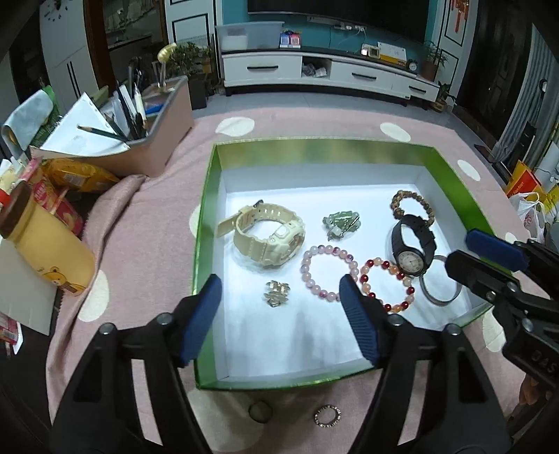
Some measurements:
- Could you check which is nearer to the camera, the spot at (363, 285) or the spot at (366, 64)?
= spot at (363, 285)
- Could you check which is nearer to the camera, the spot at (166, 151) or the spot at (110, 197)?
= spot at (110, 197)
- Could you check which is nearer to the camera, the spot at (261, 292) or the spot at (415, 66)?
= spot at (261, 292)
